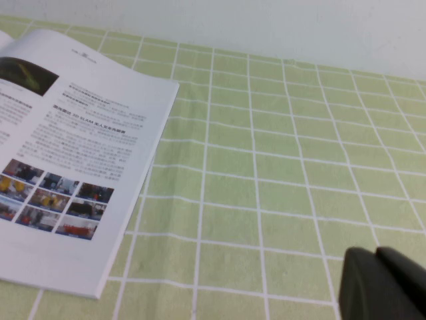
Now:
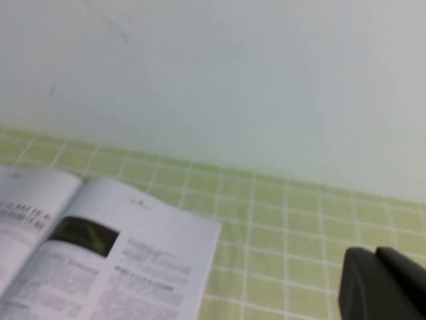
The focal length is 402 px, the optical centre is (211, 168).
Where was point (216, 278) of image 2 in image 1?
[175, 124]
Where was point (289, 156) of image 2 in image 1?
[250, 24]
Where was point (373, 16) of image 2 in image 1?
out of view
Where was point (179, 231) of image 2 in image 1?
[131, 87]
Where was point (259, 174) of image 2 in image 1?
[218, 50]
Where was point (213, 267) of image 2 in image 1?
[172, 116]
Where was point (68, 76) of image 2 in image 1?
out of view
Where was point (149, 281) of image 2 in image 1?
[97, 123]
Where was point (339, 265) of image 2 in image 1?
[308, 118]
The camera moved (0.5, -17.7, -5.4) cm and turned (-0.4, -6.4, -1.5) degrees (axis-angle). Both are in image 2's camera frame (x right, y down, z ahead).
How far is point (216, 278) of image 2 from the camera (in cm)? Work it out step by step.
In image 1: (175, 124)
Lens distortion: small
Corrected for the turn = (175, 124) rotated by (0.4, 6.4, 1.5) degrees = (221, 121)
Parallax in y = 121 - 278 = -157 px
Pixels from centre = 121 - 168 = -47 px
Depth = (focal length * move down - pixels from centre * move ahead) / parallax = (402 * (-17.7) - (-47) * (-5.4)) / (-157) = (-7115.4 - 253.8) / (-157) = -7369.2 / (-157) = 46.9 cm
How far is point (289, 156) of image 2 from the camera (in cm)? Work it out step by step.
In image 1: (250, 24)
Lens distortion: small
Corrected for the turn = (250, 24) rotated by (0.4, 6.4, 1.5) degrees = (300, 20)
Parallax in y = 20 - 156 = -136 px
Pixels from centre = 20 - 168 = -148 px
Depth = (focal length * move down - pixels from centre * move ahead) / parallax = (402 * (-17.7) - (-148) * (-5.4)) / (-136) = (-7115.4 - 799.2) / (-136) = -7914.6 / (-136) = 58.2 cm
